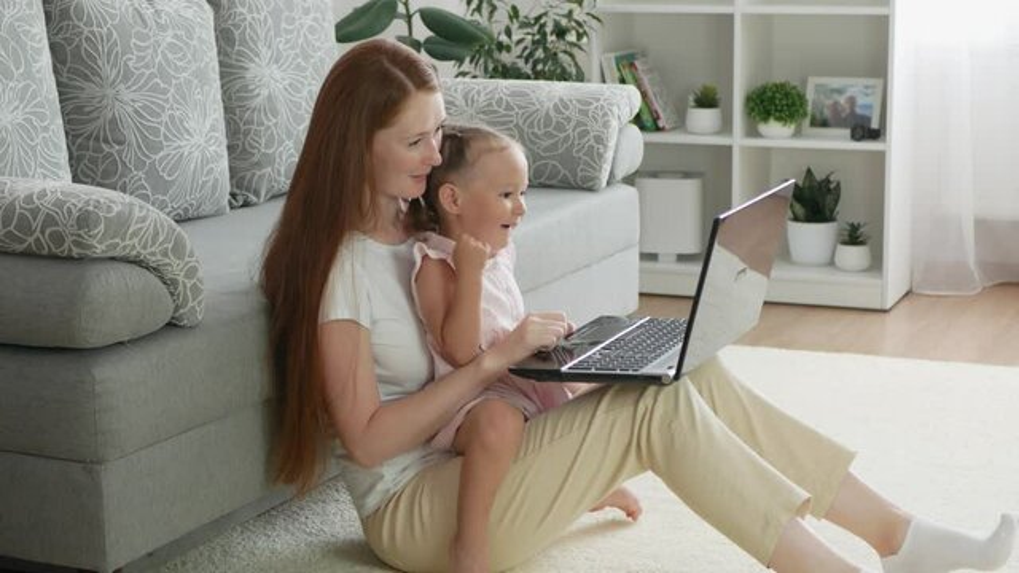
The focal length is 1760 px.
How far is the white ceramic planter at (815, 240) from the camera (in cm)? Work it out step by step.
Opposite edges: (786, 242), (837, 242)
Real size ≈ 12.4 cm
Apparent size = 837 - 786 = 51 px
Depth = focal length × real size / apparent size = 1760 × 12.4 / 51 = 427.9 cm
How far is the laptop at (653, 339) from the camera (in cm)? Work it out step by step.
Opposite edges: (523, 377), (794, 179)
Real size ≈ 43.2 cm
Apparent size = √((794 - 523)² + (377 - 179)²) = 336 px
Depth = focal length × real size / apparent size = 1760 × 43.2 / 336 = 226.3 cm
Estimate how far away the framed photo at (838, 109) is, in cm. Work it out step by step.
Opposite edges: (807, 106), (882, 106)
Real size ≈ 18.5 cm
Apparent size = 882 - 807 = 75 px
Depth = focal length × real size / apparent size = 1760 × 18.5 / 75 = 434.1 cm
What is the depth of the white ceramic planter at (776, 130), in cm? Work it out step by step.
Opposite edges: (756, 128), (795, 131)
Real size ≈ 9.6 cm
Apparent size = √((795 - 756)² + (131 - 128)²) = 39 px
Depth = focal length × real size / apparent size = 1760 × 9.6 / 39 = 433.2 cm
